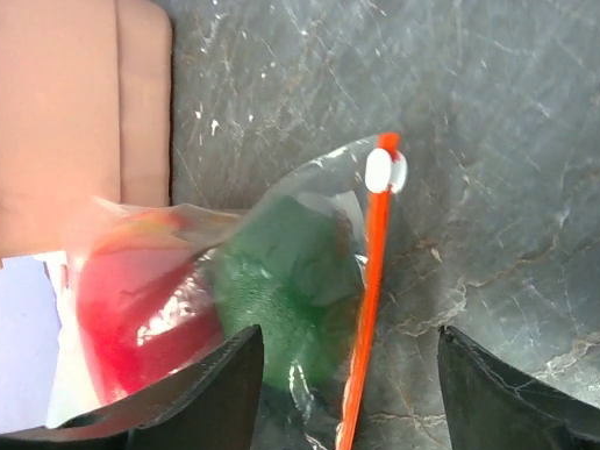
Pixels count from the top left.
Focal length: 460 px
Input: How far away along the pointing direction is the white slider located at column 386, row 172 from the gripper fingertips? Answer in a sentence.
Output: For the fingertips to be even with the white slider located at column 386, row 172, the arm must advance 0.051 metres.
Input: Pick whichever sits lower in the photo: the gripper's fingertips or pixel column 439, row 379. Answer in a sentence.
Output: Pixel column 439, row 379 is lower in the photo.
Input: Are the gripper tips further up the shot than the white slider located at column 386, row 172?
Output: No.
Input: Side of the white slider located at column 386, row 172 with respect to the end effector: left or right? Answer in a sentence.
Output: In the photo, the white slider located at column 386, row 172 is found to the right of the gripper.
